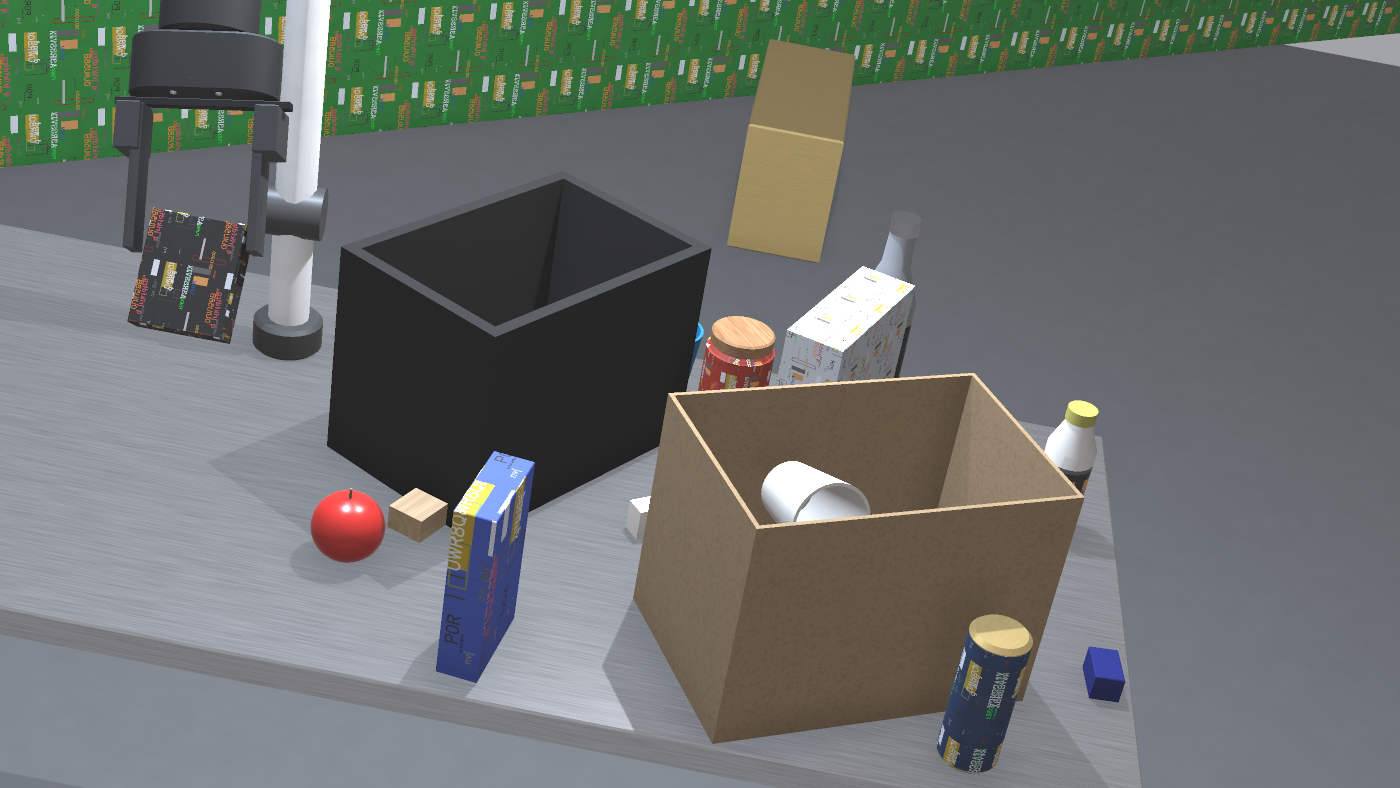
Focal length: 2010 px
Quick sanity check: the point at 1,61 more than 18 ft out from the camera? No
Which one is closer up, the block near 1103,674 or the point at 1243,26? The block near 1103,674
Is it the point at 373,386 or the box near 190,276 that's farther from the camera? The point at 373,386
